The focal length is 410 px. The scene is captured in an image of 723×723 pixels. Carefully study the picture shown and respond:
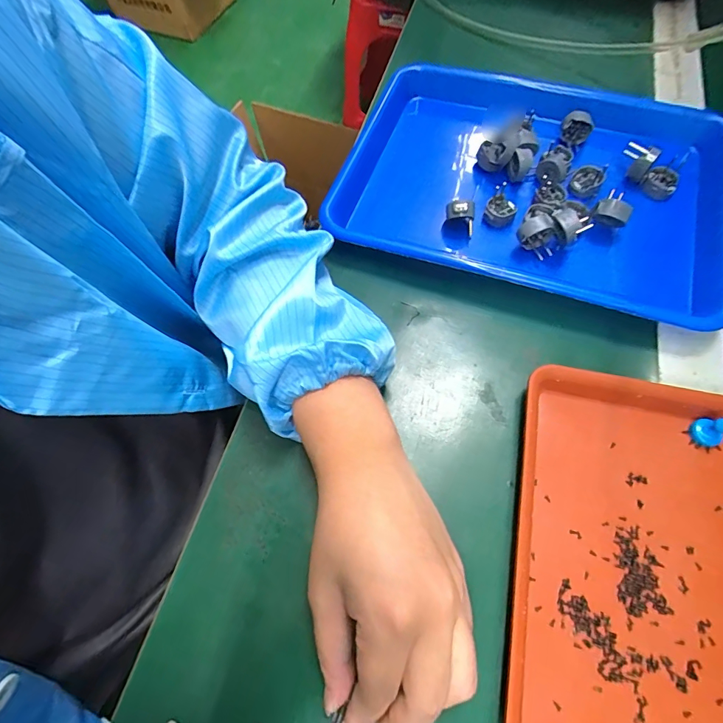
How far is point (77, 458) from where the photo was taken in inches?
10.09

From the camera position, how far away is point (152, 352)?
0.817ft

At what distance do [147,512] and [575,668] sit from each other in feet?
0.997

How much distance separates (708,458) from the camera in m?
0.283

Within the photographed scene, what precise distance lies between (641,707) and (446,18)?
2.367ft

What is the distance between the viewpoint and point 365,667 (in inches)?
7.68

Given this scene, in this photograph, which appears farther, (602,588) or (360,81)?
(360,81)

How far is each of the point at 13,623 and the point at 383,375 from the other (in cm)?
26.6

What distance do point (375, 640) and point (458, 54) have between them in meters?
0.720

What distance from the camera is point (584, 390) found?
0.975 ft

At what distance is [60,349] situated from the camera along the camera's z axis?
206 millimetres

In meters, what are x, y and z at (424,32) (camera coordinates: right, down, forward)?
(0.096, -0.502, 0.629)

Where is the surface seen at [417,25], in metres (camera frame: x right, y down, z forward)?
(0.088, -0.522, 0.642)

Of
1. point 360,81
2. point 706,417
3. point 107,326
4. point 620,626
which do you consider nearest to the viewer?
point 107,326

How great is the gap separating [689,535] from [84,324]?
1.226 feet

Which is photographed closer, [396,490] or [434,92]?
[396,490]

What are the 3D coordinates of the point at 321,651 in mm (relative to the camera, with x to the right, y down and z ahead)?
(-22, 161, 228)

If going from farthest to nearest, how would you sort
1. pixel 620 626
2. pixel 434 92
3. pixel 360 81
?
pixel 360 81
pixel 434 92
pixel 620 626

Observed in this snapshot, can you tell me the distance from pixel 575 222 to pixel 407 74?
0.888ft

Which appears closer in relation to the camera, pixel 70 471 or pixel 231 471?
pixel 70 471

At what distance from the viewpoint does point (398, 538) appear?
0.215 metres

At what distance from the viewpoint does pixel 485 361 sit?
323 millimetres

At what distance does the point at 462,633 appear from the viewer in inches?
8.21
